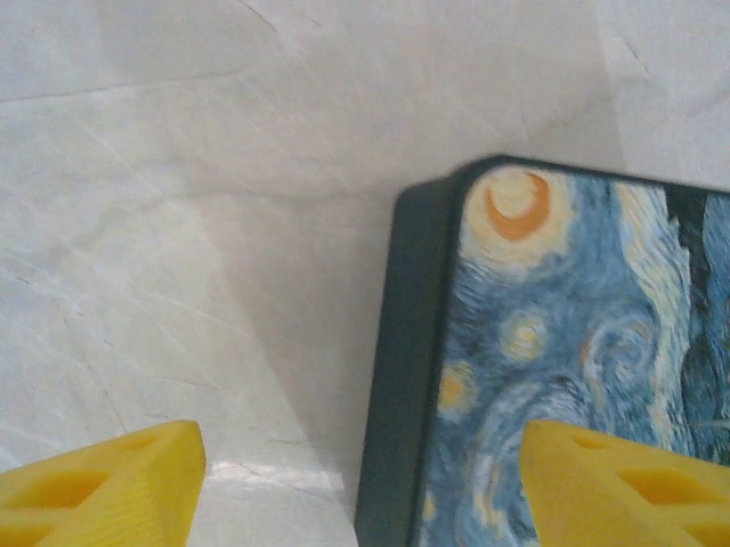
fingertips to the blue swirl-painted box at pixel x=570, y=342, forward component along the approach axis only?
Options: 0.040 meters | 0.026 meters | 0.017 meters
0.040 meters
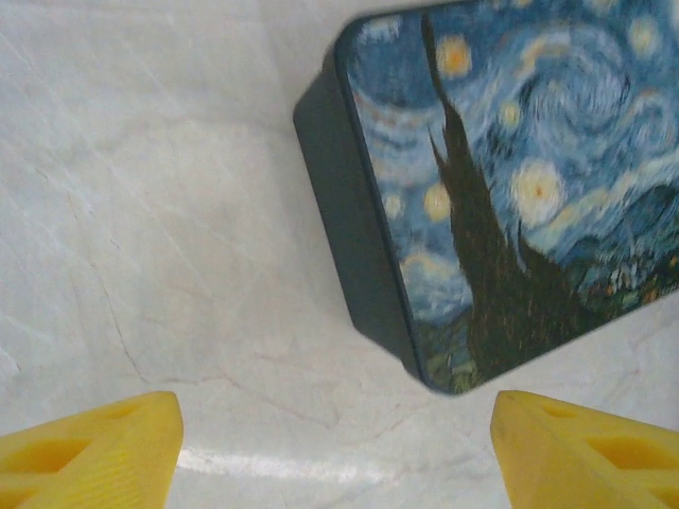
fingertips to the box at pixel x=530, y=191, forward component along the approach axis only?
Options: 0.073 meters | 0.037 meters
0.073 meters
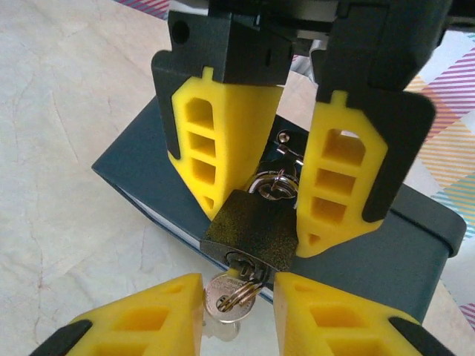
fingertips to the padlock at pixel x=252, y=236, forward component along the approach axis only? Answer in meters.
0.014 meters.
